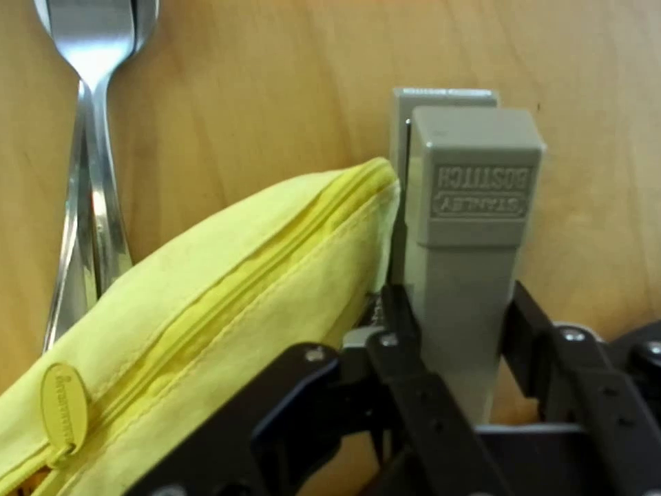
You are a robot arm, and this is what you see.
sensor-to-grey stapler at x=471, y=269 distance ... 5.3 in.
pixel x=359, y=315 / the grey stapler at x=471, y=269 distance ... 1.7 in.
pixel x=359, y=315 distance to camera ... 6.4 in.
